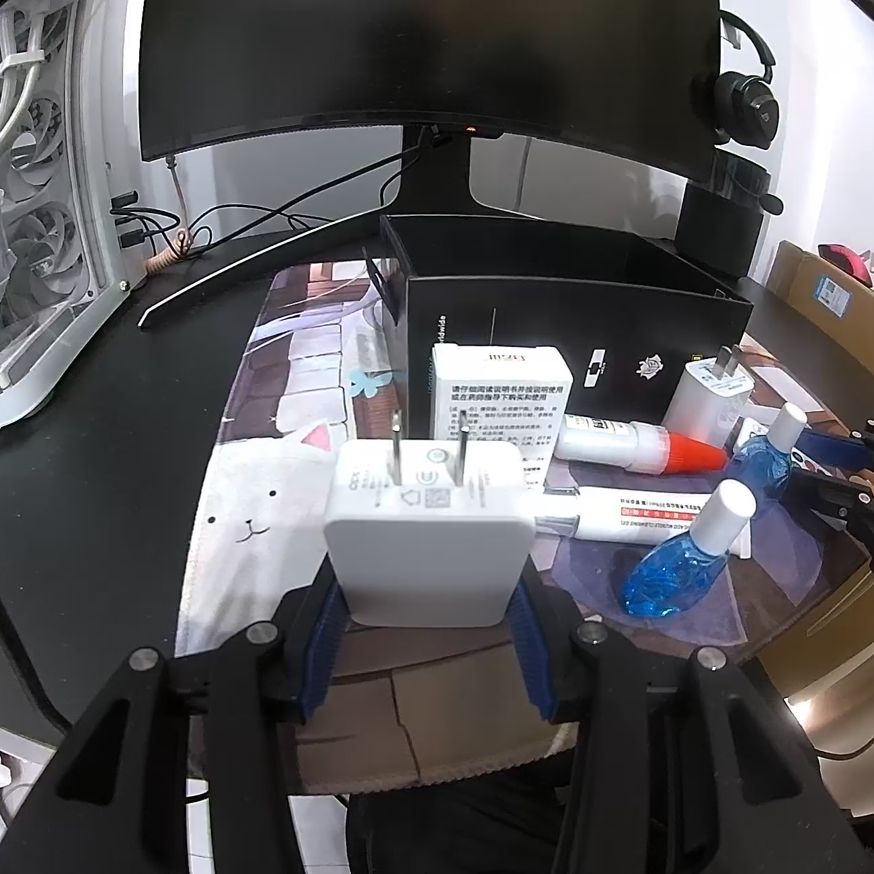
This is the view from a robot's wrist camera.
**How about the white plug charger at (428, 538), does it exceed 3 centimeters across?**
yep

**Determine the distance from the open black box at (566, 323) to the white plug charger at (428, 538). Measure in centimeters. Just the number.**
10.4

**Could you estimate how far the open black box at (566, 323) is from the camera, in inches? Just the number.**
5.7

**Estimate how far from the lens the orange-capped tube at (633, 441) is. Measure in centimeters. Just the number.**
15.4

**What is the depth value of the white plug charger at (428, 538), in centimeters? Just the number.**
8.4

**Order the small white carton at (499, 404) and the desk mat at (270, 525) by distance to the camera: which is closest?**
small white carton

